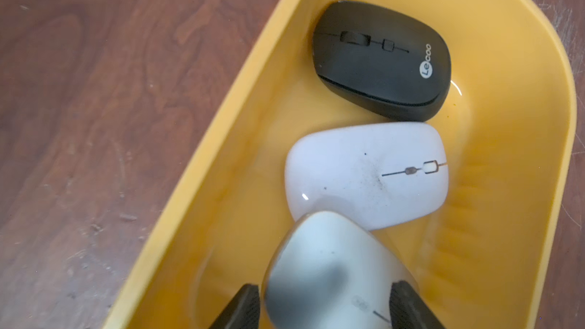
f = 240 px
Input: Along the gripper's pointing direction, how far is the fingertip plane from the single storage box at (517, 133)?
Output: roughly 3.5 inches
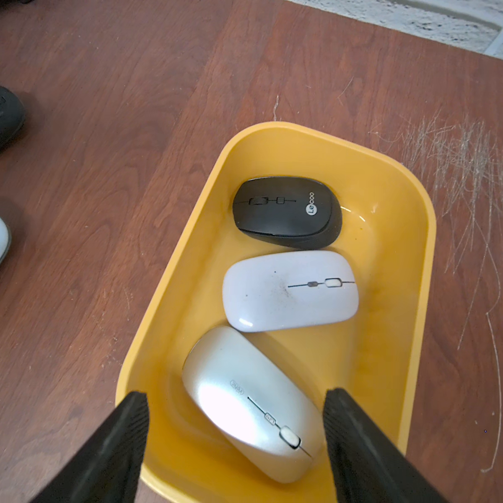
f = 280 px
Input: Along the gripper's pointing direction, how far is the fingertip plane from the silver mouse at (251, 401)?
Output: roughly 2.7 inches
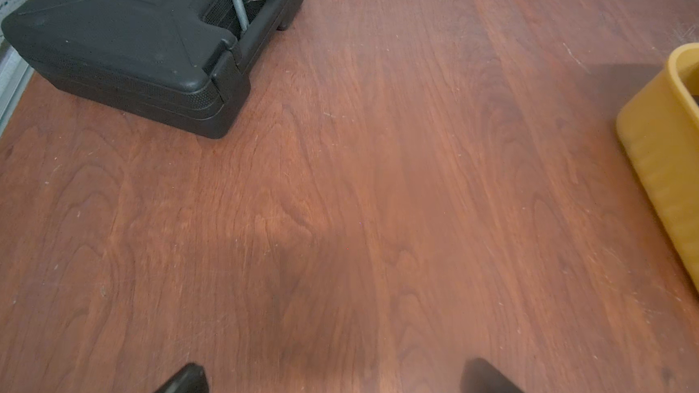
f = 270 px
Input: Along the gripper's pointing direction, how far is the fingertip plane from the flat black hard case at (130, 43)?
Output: roughly 7.6 inches
